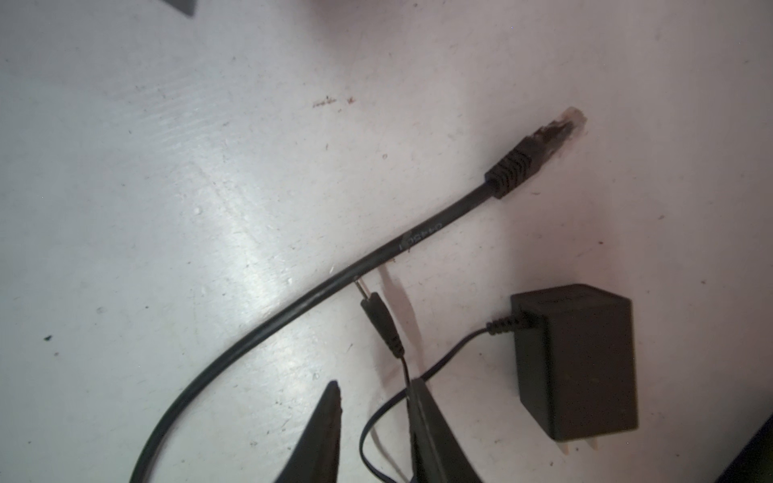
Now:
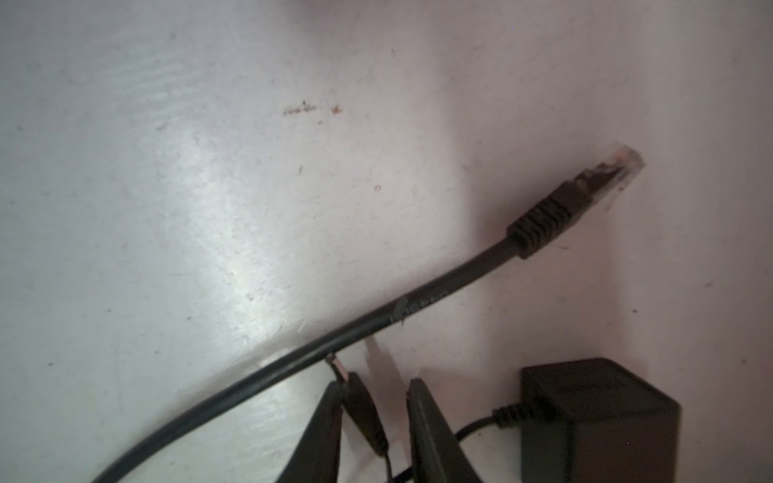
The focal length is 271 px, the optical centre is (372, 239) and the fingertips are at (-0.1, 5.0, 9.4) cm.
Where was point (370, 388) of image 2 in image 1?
[387, 306]
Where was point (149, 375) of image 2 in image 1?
[218, 312]
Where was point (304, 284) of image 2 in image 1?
[332, 235]
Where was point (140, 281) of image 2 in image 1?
[211, 238]
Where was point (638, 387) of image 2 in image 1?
[600, 295]
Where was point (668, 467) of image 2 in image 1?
[627, 350]
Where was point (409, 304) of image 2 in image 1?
[413, 234]
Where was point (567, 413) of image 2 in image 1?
[542, 313]
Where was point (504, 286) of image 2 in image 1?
[489, 227]
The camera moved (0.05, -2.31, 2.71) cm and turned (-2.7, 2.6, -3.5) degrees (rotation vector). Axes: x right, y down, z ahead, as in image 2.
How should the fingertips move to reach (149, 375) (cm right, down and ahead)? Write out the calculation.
Match in image 1: (218, 312)
Lens distortion: small
Corrected for the turn = (218, 312) rotated by (2.7, -2.6, 3.5) degrees = (199, 290)
Shift in y = 290 - 375 = -85 px
Pixels from centre = 290 - 239 = 51 px
Depth = (focal length * move down - pixels from centre * move ahead) / shift = (271 * (-2.31) - 51 * 2.71) / (-85) = (-626.01 - 138.21) / (-85) = -764.22 / (-85) = 9.0 cm
Right of the camera ~ -7.4 cm
Down from the camera ~ 4.2 cm
From the fingertips = (right, down, depth) - fingertips = (-7.4, 4.2, 9.0) - (-0.1, 5.0, 9.4) = (-7.3, -0.8, -0.4) cm
Between the fingers? no
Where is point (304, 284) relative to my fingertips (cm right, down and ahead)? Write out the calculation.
Match in image 1: (332, 235)
Lens distortion: small
Corrected for the turn = (332, 235) rotated by (2.7, -2.6, 3.5) degrees = (320, 219)
Shift in y = 219 - 284 = -65 px
Pixels from centre = 219 - 239 = -20 px
Depth = (focal length * move down - pixels from centre * move ahead) / shift = (271 * (-2.31) - (-20) * 2.71) / (-65) = (-626.01 - (-54.2)) / (-65) = -571.81 / (-65) = 8.8 cm
Right of the camera = (x - centre x) * depth / focal length = (304 - 372) * 8.8 / 271 = -2.2 cm
Down from the camera = (y - centre y) * depth / focal length = (284 - 239) * 8.8 / 271 = 1.5 cm
From the fingertips = (right, down, depth) - fingertips = (-2.2, 1.5, 8.8) - (-0.1, 5.0, 9.4) = (-2.1, -3.5, -0.6) cm
Between the fingers? no
